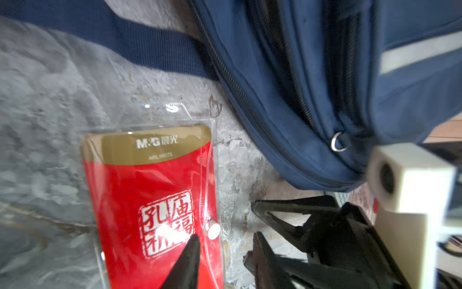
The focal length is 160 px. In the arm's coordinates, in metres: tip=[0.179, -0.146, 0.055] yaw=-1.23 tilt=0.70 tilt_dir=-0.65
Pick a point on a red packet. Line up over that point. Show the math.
Red packet: at (150, 171)
Going straight down, the gripper lands at: (195, 214)
Offset right in the picture ≈ -0.031 m
Offset up in the picture ≈ 0.036 m
Picture right, in the arm's axes = (cos(yaw), sin(yaw)) = (cos(-1.23), sin(-1.23)) = (0.334, -0.942)
Picture up, in the arm's axes = (-sin(yaw), cos(yaw)) = (0.942, 0.334)
Move = offset right × picture right + offset up × picture up = -0.031 × (0.334, -0.942) + 0.036 × (0.942, 0.334) = (0.024, 0.041) m
Goal = tip + move = (0.179, -0.146) + (0.024, 0.041) = (0.203, -0.105) m
Length of the move = √(0.024² + 0.041²) = 0.048 m
Lined up before the move (within 0.02 m)? 0.048 ≥ 0.02, so no
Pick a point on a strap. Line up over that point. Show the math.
Strap: at (166, 50)
Going straight down, the gripper lands at: (195, 214)
Offset right in the picture ≈ -0.016 m
Offset up in the picture ≈ 0.110 m
Picture right, in the arm's axes = (cos(yaw), sin(yaw)) = (cos(-1.23), sin(-1.23)) = (0.334, -0.942)
Picture up, in the arm's axes = (-sin(yaw), cos(yaw)) = (0.942, 0.334)
Move = offset right × picture right + offset up × picture up = -0.016 × (0.334, -0.942) + 0.110 × (0.942, 0.334) = (0.098, 0.052) m
Goal = tip + move = (0.179, -0.146) + (0.098, 0.052) = (0.277, -0.094) m
Length of the move = √(0.098² + 0.052²) = 0.111 m
Lined up before the move (within 0.02 m)? 0.111 ≥ 0.02, so no
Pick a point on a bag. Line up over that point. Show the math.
Bag: at (340, 75)
Going straight down, the gripper lands at: (195, 214)
Offset right in the picture ≈ 0.057 m
Offset up in the picture ≈ 0.089 m
Picture right, in the arm's axes = (cos(yaw), sin(yaw)) = (cos(-1.23), sin(-1.23)) = (0.334, -0.942)
Picture up, in the arm's axes = (-sin(yaw), cos(yaw)) = (0.942, 0.334)
Move = offset right × picture right + offset up × picture up = 0.057 × (0.334, -0.942) + 0.089 × (0.942, 0.334) = (0.103, -0.024) m
Goal = tip + move = (0.179, -0.146) + (0.103, -0.024) = (0.282, -0.170) m
Length of the move = √(0.103² + (-0.024)²) = 0.106 m
Lined up before the move (within 0.02 m)? 0.106 ≥ 0.02, so no
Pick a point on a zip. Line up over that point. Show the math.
Zip: at (236, 90)
Going straight down, the gripper lands at: (195, 214)
Offset right in the picture ≈ 0.016 m
Offset up in the picture ≈ 0.084 m
Picture right, in the arm's axes = (cos(yaw), sin(yaw)) = (cos(-1.23), sin(-1.23)) = (0.334, -0.942)
Picture up, in the arm's axes = (-sin(yaw), cos(yaw)) = (0.942, 0.334)
Move = offset right × picture right + offset up × picture up = 0.016 × (0.334, -0.942) + 0.084 × (0.942, 0.334) = (0.084, 0.013) m
Goal = tip + move = (0.179, -0.146) + (0.084, 0.013) = (0.263, -0.133) m
Length of the move = √(0.084² + 0.013²) = 0.085 m
Lined up before the move (within 0.02 m)? 0.085 ≥ 0.02, so no
